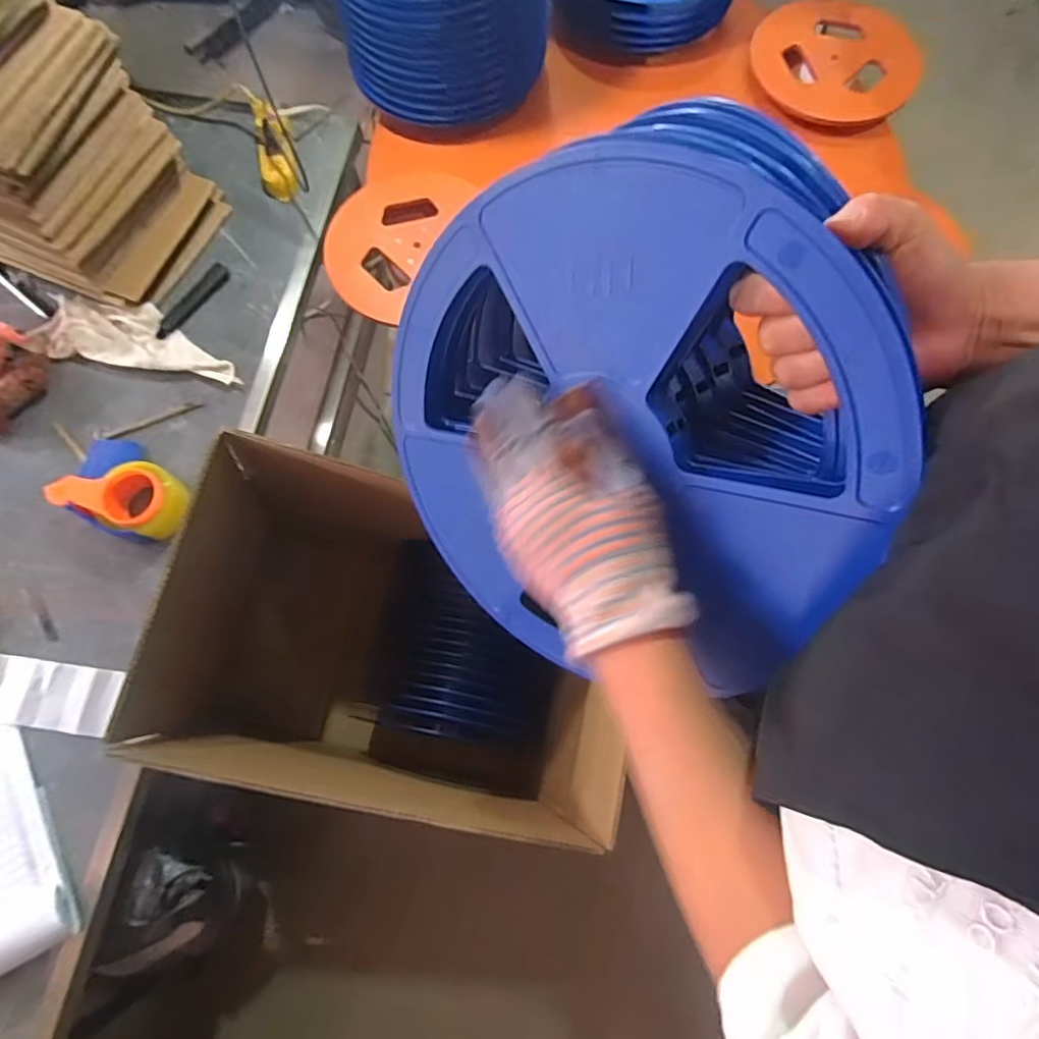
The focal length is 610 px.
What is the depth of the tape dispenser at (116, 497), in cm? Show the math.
Edge pixels: (56, 479), (175, 536)
Actual span: about 18.1 cm
Span in pixels = sqrt((175 - 56)^2 + (536 - 479)^2) = 132 px
Distance from the camera = focal length * actual span / span in pixels = 610 * 18.1 / 132 = 83.6 cm
